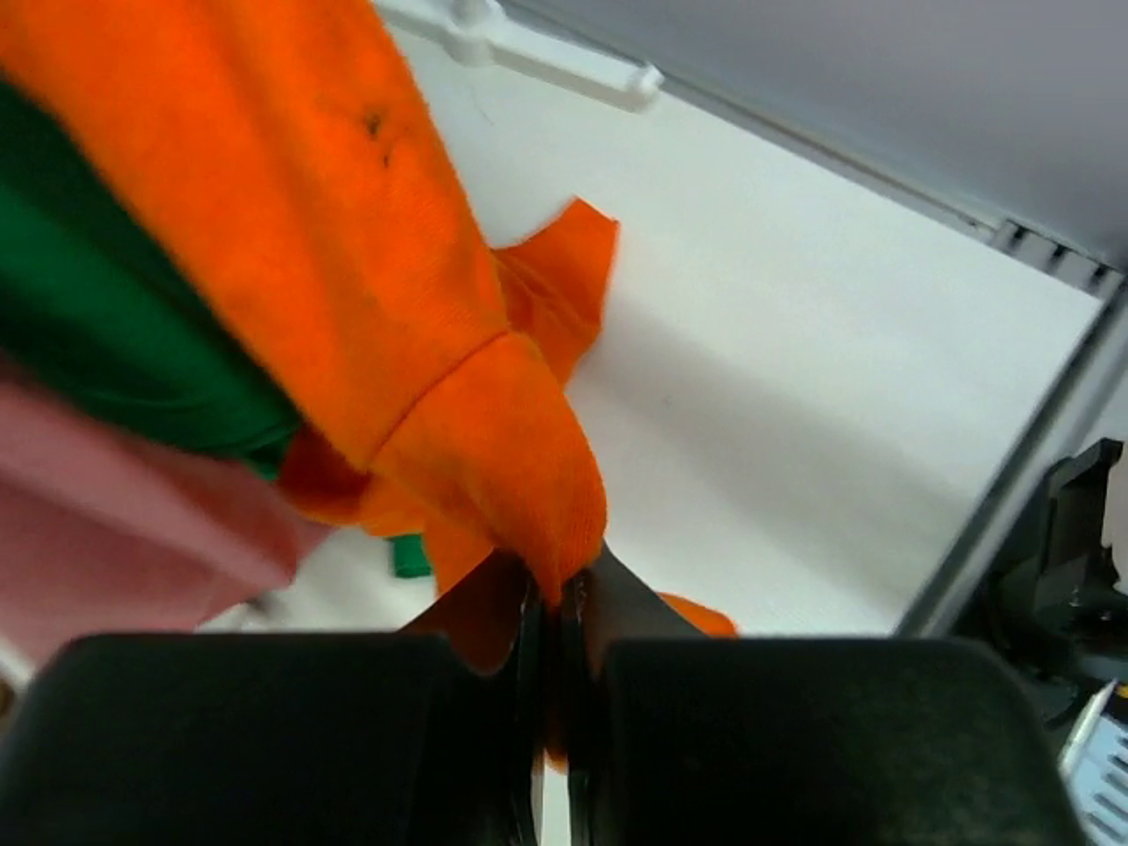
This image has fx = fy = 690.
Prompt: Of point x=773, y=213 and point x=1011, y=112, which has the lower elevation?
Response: point x=773, y=213

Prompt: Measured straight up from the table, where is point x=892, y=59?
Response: 4.8 cm

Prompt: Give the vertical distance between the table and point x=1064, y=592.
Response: 13.5 cm

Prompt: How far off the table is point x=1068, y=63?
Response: 8.4 cm

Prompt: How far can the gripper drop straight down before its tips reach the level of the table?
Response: 26.6 cm

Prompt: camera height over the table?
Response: 40.8 cm

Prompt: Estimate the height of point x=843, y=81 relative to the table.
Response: 1.7 cm

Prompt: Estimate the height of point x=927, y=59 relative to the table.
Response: 5.7 cm

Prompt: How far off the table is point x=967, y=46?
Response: 7.4 cm

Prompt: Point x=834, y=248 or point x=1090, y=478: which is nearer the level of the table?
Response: point x=834, y=248

